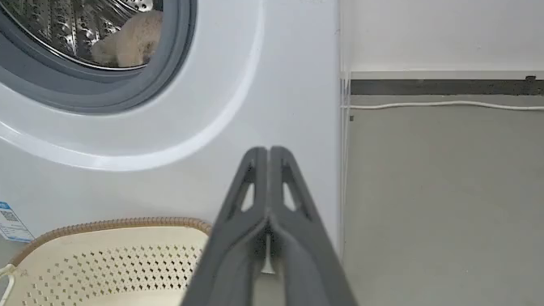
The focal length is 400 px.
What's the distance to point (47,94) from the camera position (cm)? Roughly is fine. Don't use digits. forty-eight centimetres
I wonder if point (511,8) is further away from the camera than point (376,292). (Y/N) Y
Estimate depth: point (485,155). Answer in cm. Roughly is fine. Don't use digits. seventy-nine centimetres
